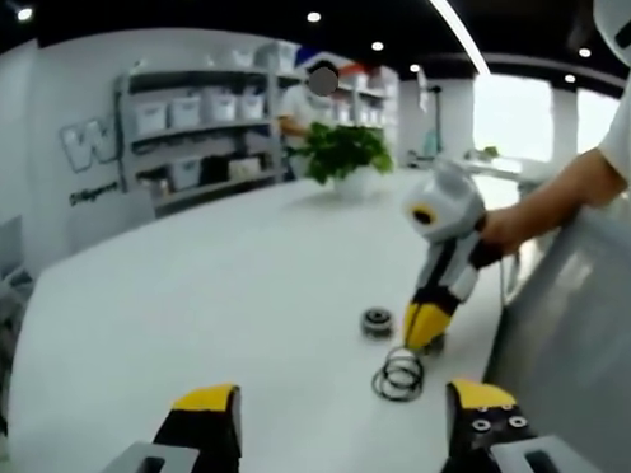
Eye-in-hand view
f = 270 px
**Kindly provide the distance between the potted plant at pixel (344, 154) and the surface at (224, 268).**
Just about 587 mm.

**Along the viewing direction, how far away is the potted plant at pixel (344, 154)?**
I'd say 905 mm.

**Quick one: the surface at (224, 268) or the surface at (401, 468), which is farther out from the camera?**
the surface at (224, 268)

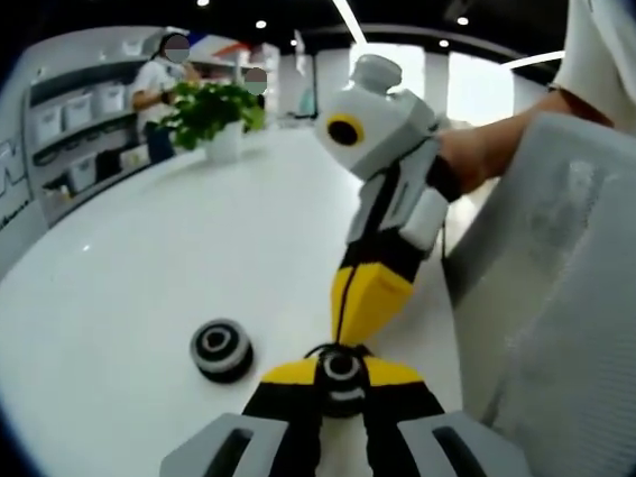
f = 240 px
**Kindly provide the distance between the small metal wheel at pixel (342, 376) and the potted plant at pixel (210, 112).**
Just about 749 mm.

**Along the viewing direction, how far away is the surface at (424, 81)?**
I'd say 3745 mm.

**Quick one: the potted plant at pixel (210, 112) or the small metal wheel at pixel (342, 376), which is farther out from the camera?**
the potted plant

